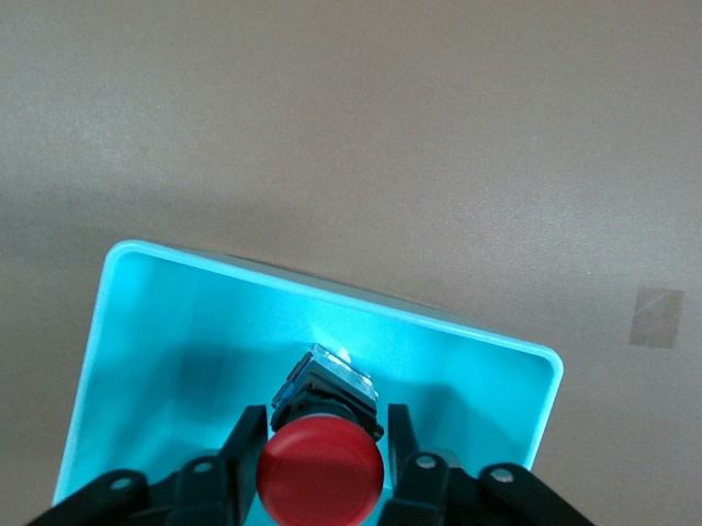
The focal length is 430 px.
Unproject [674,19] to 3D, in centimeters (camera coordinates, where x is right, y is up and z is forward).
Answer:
(14.4, 11.2, 19.1)

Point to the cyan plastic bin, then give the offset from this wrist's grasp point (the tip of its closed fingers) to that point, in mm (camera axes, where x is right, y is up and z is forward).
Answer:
(143, 328), offset (-64, 41, -16)

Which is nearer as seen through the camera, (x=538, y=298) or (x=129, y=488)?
(x=129, y=488)

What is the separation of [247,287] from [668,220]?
0.660 ft

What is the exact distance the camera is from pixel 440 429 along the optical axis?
0.20 metres

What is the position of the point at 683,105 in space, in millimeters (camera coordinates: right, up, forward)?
(153, 75, 196)

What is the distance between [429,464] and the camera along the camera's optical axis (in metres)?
0.12

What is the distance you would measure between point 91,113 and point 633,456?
0.999 ft

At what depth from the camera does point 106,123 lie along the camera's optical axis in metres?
0.18

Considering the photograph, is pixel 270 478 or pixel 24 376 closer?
pixel 270 478

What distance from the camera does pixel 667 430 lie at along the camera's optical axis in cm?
21.3

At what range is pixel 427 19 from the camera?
186 millimetres

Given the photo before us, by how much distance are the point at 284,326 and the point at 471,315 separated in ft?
0.29

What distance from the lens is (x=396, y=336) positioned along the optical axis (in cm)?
19.8

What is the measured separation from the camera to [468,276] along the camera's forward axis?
0.20 meters

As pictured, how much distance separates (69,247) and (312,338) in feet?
0.38

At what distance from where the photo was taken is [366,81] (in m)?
0.19
